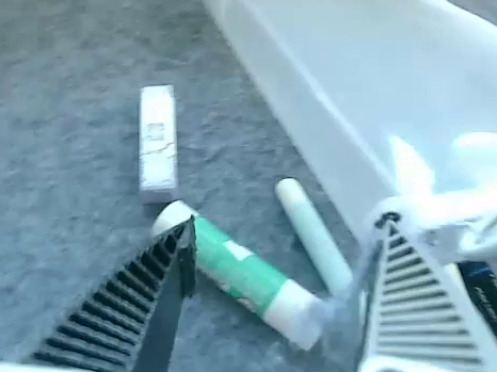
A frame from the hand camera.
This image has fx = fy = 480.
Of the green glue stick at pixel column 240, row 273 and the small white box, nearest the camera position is the green glue stick.
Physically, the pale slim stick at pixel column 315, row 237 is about 2.3 in in length.
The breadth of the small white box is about 0.7 in.
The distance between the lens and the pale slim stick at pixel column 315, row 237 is 8.7 in.
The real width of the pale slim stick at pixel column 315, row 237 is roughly 0.5 in.
